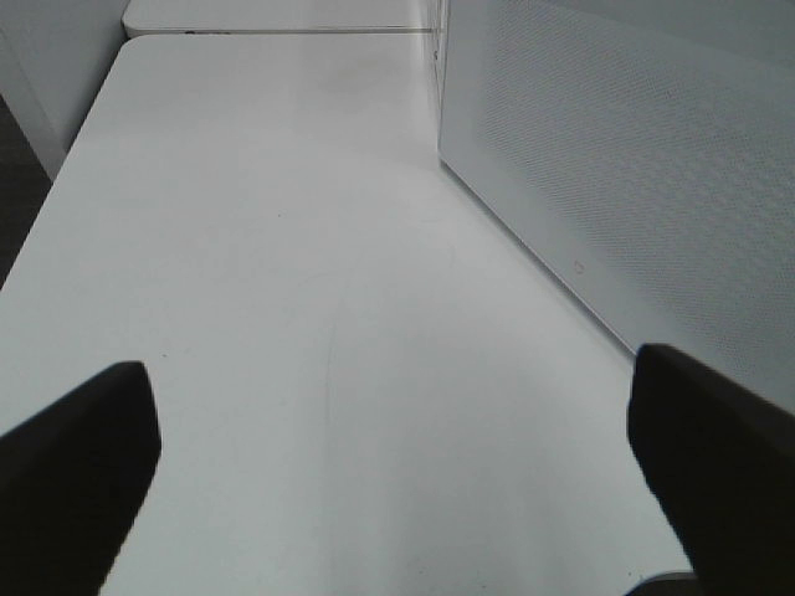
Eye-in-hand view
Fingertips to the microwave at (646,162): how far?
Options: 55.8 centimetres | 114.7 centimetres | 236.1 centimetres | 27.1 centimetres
27.1 centimetres
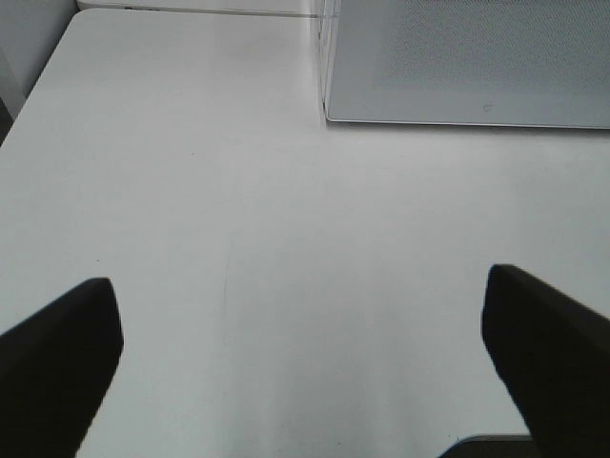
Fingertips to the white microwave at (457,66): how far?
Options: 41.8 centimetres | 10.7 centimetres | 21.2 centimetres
41.8 centimetres
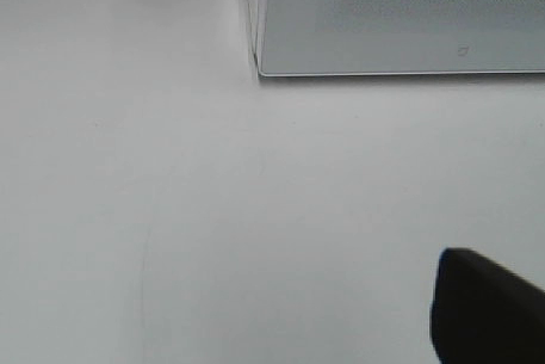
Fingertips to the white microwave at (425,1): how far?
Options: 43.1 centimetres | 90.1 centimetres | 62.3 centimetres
43.1 centimetres
